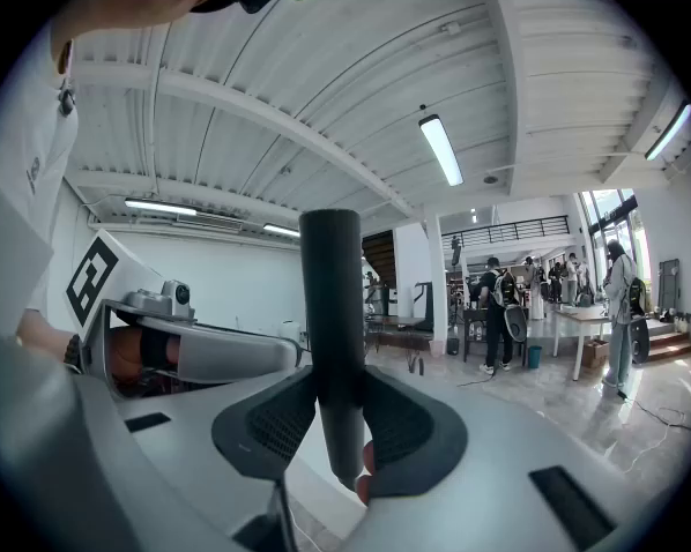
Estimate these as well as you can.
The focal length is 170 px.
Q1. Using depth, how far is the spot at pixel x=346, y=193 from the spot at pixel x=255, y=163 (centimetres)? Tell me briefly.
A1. ~143 cm

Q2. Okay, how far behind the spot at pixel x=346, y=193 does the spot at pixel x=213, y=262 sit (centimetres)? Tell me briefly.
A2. Roughly 45 cm.

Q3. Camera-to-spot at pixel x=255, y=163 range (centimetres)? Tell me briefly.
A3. Maybe 179 cm.

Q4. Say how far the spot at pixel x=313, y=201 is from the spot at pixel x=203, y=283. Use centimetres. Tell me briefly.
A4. About 275 cm, straight-line.

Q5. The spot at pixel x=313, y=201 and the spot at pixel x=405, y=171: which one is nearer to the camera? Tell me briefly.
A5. The spot at pixel x=405, y=171, I think.

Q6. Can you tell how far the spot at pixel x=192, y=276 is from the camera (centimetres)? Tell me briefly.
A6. Around 280 cm.

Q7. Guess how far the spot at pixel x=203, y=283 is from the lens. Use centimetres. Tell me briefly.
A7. Looks like 297 cm.

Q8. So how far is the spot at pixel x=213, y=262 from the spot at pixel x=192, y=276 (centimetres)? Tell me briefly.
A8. Estimated: 52 cm.

